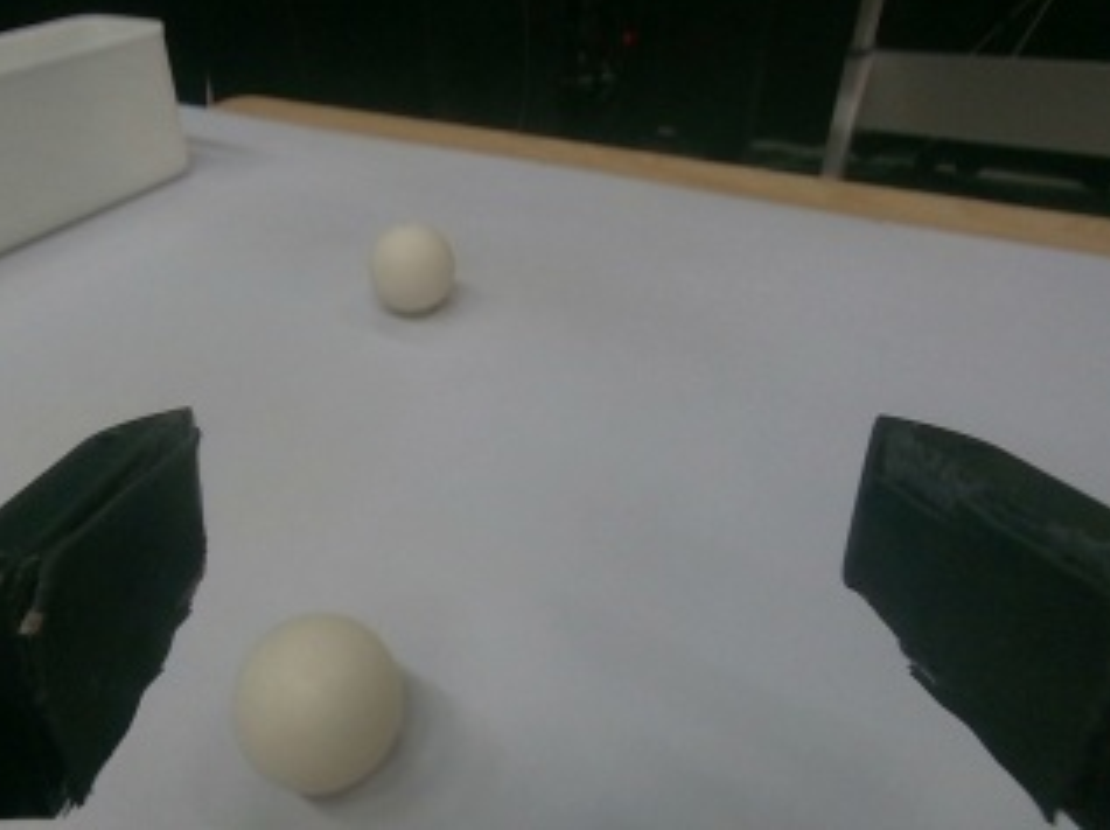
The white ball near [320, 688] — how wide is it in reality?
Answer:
4 centimeters
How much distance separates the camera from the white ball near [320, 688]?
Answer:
17 centimeters
